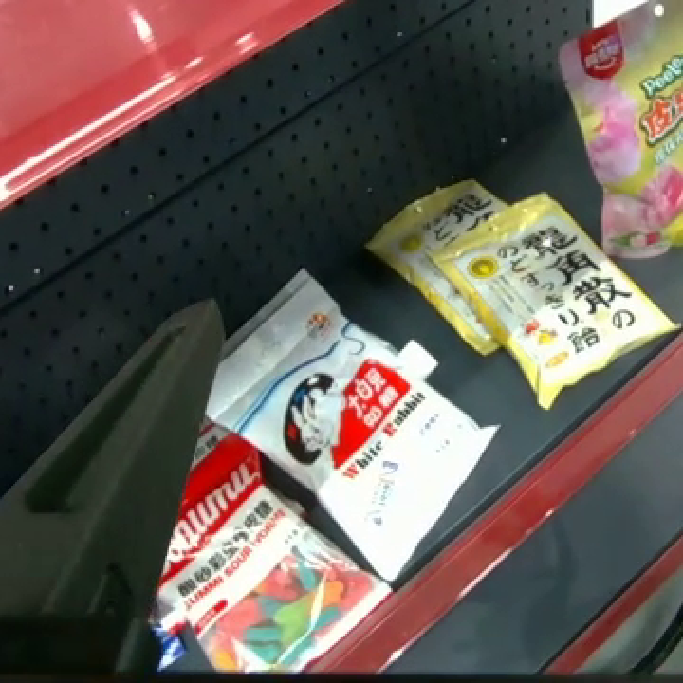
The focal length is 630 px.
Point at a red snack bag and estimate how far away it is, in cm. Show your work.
Location: (262, 587)
Opposite edges: (169, 629), (293, 511)
Apparent span = √((293 - 169)² + (629 - 511)²) = 171 px
Real span ≈ 12.8 cm
Depth = focal length × real span / apparent span = 630 × 12.8 / 171 = 47.2 cm
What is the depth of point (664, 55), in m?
0.46
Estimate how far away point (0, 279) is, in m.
0.46
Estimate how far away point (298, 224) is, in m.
0.59
